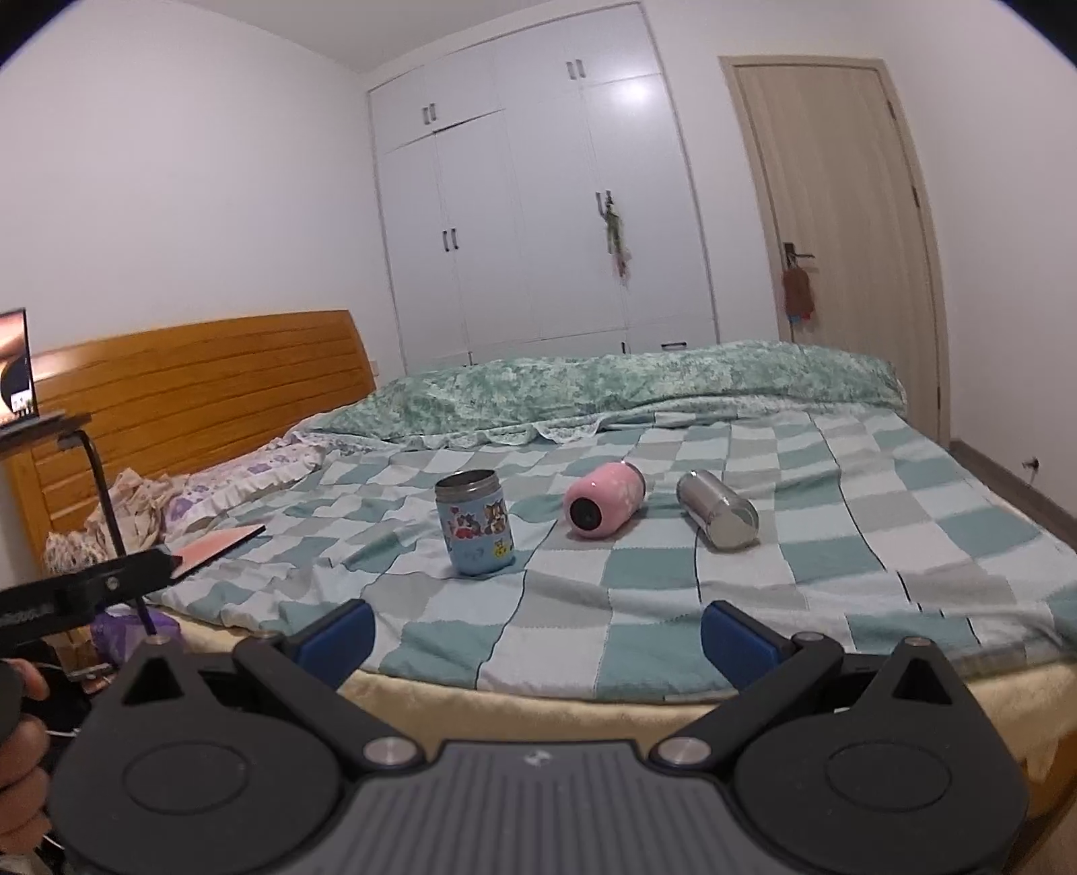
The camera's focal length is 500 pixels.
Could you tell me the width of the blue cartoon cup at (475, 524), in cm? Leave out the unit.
7.9
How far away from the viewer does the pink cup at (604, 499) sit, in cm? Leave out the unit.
62.4
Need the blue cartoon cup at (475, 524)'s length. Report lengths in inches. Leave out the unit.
5.1
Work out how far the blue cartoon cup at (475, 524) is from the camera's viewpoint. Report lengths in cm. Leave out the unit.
57.0
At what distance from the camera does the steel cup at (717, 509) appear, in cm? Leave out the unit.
54.8
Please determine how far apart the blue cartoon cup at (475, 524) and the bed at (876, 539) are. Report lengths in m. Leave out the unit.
0.457
